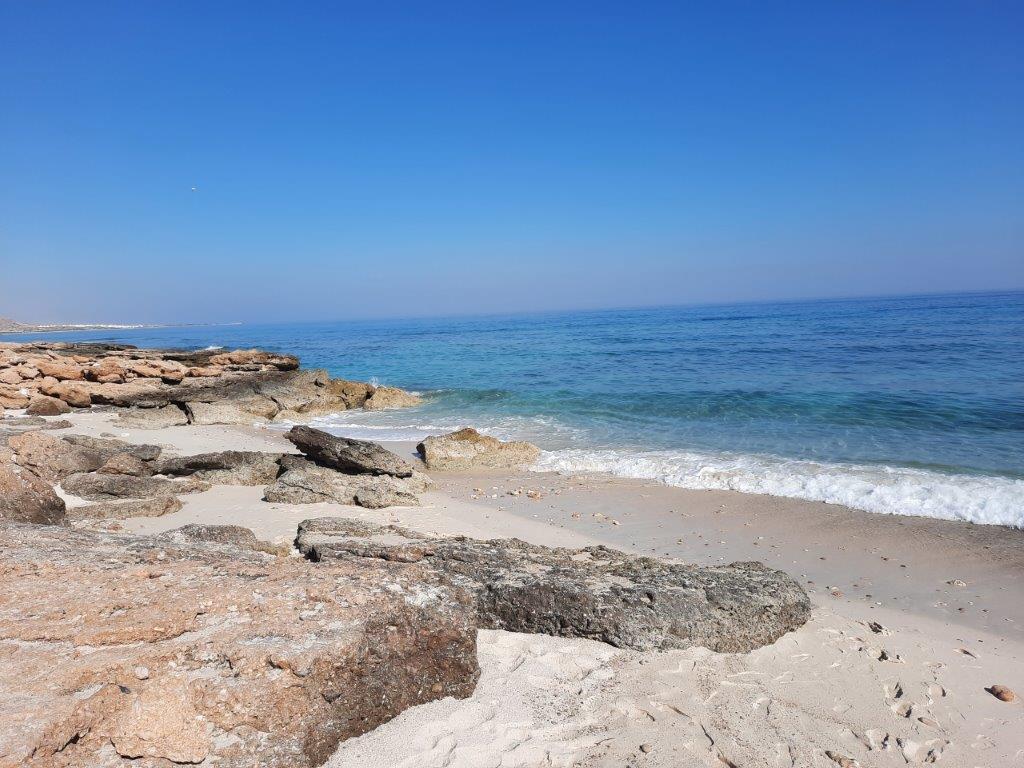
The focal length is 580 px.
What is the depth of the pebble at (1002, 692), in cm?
379.3
